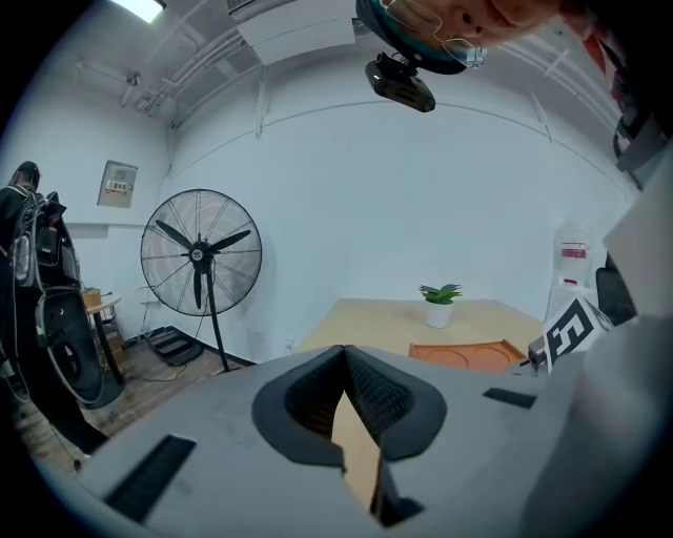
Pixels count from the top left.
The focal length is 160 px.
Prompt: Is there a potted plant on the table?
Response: Yes, a green plant in a white pot is on the table.

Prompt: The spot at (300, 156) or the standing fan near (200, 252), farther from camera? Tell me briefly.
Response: The spot at (300, 156) is deeper.

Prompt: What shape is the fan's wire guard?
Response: Round.

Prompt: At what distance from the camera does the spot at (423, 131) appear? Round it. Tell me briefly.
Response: Depth: 75 centimetres.

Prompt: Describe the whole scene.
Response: A wide fisheye view shows a white-walled room with a light wooden table holding a small plant and an orange tray. A large black fan stands to the left, with a person in dark clothing and some equipment at the far left edge. Another person wearing glasses and a head-mounted device leans in at the top, and dark gripper jaws are in the foreground.

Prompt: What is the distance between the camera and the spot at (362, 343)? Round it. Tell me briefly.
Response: The spot at (362, 343) sits about 44 centimetres away.

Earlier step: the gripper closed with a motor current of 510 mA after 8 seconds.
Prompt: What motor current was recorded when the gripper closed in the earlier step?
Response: The recorded motor current was 510 mA.

